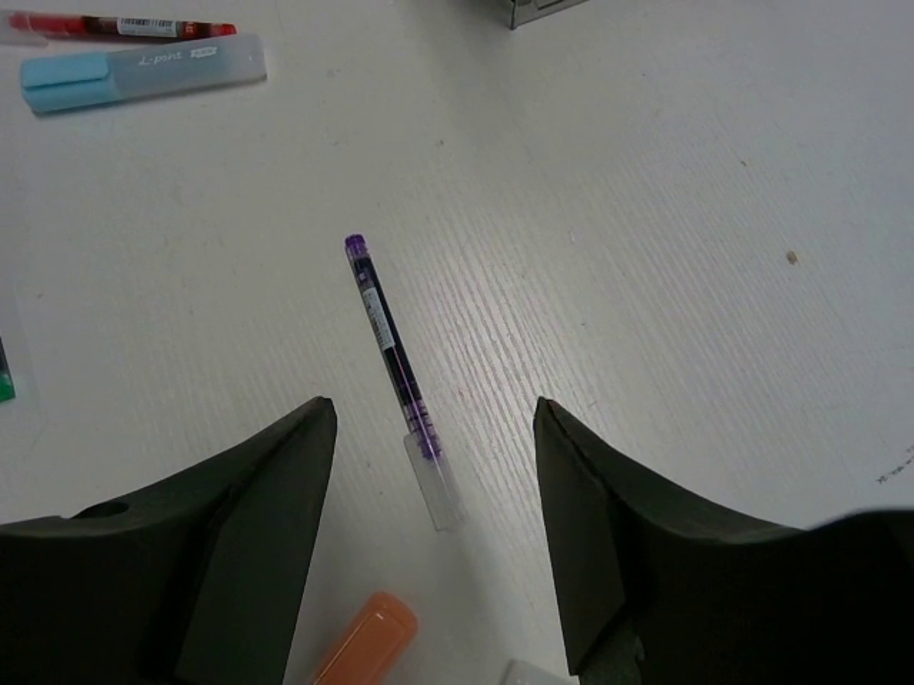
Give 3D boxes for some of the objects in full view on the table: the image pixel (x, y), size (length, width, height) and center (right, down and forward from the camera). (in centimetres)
1. light blue highlighter: [49, 84], [11.4, 2.3, 1.6], [-15.5, -13.5, 28.2] cm

